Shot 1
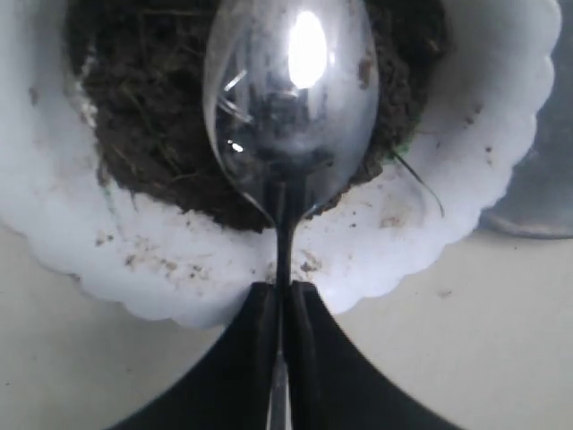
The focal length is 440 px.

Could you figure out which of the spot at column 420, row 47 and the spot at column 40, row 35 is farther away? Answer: The spot at column 420, row 47
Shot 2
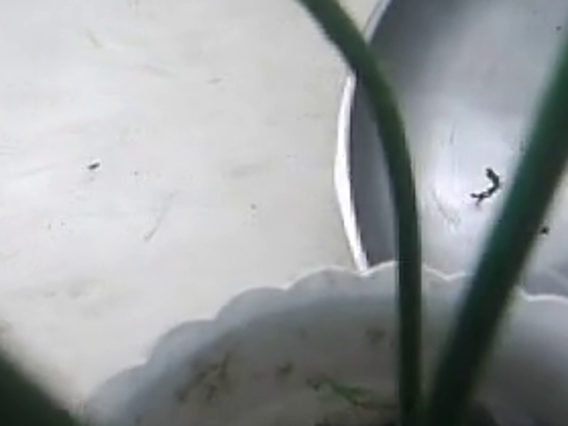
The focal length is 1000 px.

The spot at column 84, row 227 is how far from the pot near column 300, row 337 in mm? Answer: 132 millimeters
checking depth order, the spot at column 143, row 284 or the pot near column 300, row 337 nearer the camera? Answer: The pot near column 300, row 337
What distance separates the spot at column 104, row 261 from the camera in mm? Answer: 289 millimeters
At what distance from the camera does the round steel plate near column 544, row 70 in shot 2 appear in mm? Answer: 301 millimeters
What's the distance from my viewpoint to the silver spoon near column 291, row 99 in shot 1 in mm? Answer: 100 millimeters
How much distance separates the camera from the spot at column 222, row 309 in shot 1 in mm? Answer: 118 millimeters
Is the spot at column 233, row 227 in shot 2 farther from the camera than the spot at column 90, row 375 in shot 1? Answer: Yes
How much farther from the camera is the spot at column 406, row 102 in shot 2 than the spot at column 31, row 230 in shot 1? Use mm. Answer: 204 millimeters
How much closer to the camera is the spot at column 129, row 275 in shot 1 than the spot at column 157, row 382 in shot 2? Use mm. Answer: 67 millimeters
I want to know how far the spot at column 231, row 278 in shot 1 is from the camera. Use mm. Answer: 123 millimeters
